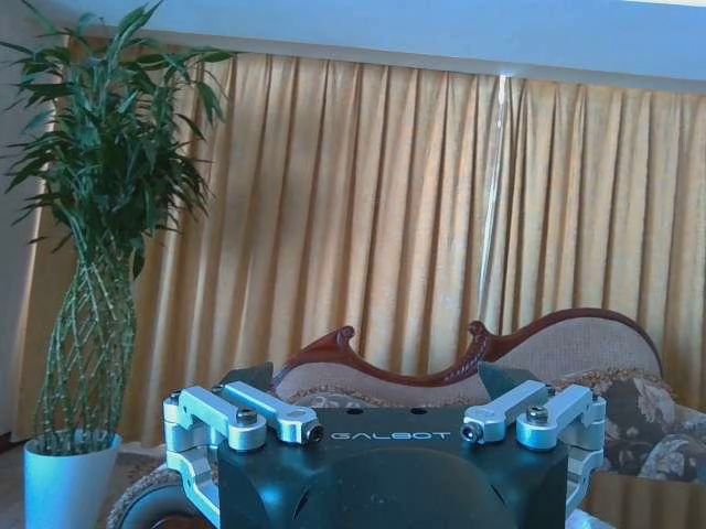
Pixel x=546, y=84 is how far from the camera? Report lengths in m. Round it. Estimated at 2.50 m.
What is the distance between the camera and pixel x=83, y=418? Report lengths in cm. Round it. Pixel x=83, y=418 sits about 179 cm away.
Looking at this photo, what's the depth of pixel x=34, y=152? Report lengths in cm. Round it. 158 cm from the camera.
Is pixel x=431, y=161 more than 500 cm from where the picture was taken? no
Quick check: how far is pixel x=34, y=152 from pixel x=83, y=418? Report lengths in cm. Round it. Roughly 107 cm in a straight line.
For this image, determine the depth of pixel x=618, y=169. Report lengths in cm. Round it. It's roughly 248 cm from the lens.
